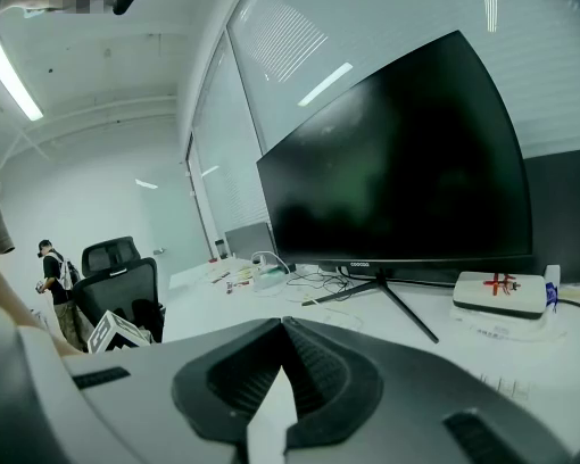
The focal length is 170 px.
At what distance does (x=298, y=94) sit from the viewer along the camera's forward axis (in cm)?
54.4

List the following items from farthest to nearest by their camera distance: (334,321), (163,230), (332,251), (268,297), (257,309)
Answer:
(163,230)
(268,297)
(257,309)
(332,251)
(334,321)

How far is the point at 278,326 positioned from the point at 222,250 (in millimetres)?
1686

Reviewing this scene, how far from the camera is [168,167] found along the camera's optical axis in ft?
7.810

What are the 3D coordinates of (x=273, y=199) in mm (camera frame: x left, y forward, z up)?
(52, 542, 104)

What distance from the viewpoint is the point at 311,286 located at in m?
0.563

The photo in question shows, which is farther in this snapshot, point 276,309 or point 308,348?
point 276,309

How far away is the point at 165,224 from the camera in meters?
2.336

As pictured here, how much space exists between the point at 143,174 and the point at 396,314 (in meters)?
3.380

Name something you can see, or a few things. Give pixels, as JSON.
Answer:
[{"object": "person", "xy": [54, 268]}]

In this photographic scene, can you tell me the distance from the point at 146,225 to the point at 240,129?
2.406m

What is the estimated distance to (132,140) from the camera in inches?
81.53

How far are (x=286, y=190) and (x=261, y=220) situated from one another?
0.518m

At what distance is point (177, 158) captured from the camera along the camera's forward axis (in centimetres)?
245.1

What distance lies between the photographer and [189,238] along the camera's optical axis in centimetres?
249.8

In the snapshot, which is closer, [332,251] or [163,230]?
[332,251]

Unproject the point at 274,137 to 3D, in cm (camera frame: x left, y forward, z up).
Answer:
(6.5, 71.3, 42.6)

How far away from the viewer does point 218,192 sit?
146.2 cm
